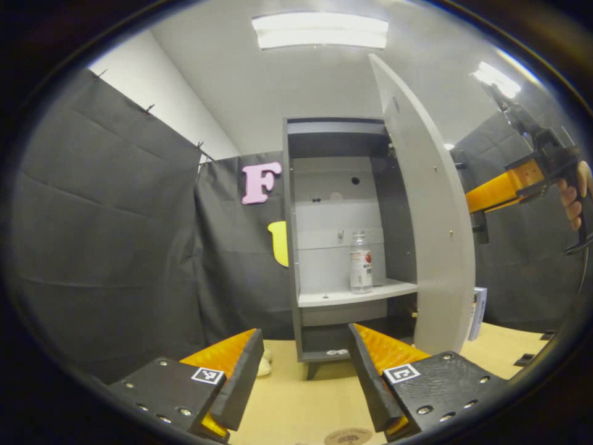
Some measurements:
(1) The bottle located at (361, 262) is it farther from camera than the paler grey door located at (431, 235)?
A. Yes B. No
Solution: A.
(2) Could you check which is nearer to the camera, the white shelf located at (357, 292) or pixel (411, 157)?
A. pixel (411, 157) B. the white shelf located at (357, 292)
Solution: A.
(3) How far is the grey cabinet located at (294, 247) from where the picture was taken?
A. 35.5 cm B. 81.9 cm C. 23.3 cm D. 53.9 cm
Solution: D.
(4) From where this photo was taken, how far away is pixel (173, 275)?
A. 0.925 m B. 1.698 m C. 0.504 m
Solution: A.
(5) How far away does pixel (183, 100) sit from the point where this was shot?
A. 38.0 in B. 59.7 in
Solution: B.
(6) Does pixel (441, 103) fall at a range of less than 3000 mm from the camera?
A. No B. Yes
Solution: B.
